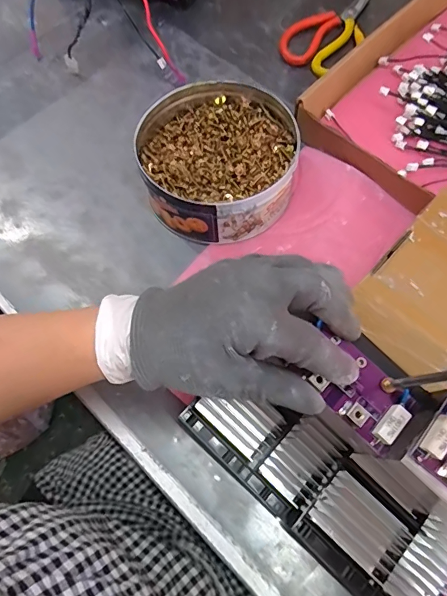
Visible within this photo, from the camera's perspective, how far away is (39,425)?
103.4 centimetres

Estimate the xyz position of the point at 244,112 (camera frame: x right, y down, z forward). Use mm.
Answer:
(21, -184, 432)

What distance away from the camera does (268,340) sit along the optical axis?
0.750ft

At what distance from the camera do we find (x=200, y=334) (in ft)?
0.759

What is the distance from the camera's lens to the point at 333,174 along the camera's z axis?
431mm

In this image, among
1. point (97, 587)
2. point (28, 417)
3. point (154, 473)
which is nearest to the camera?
point (97, 587)

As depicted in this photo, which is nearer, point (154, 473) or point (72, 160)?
point (154, 473)

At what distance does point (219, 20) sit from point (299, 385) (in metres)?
0.492

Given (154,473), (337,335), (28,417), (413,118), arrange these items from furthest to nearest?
(28,417) → (413,118) → (154,473) → (337,335)

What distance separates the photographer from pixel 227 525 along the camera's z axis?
32.3 centimetres

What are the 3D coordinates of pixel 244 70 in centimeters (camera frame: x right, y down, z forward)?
(2.5, -27.1, 52.1)

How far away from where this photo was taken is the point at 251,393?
250 millimetres

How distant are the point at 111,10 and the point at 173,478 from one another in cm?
56.1

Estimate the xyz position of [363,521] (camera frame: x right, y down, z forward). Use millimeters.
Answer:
(96, 153, 299)

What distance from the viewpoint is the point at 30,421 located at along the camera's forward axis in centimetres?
102.1

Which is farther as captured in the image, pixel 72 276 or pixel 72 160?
pixel 72 160

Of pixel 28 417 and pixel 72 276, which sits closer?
pixel 72 276

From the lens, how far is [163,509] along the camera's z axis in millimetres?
455

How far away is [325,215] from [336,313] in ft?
0.623

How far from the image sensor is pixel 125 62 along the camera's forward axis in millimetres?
531

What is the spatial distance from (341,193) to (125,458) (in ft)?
1.197

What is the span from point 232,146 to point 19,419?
872 millimetres

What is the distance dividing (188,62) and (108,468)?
1.561 ft
